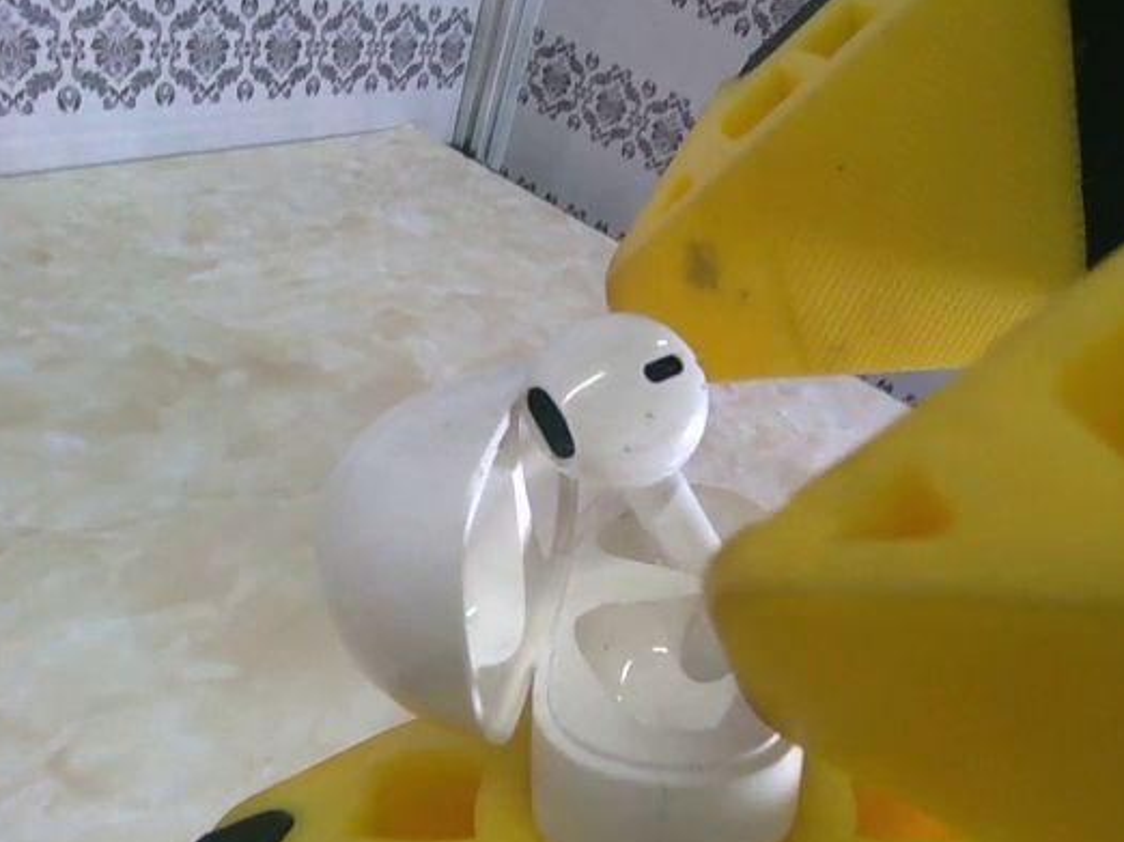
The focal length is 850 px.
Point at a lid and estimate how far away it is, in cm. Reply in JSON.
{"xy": [438, 571], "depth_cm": 6.7}
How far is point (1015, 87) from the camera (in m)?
0.09
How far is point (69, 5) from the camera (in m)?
0.46
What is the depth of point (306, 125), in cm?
64.5
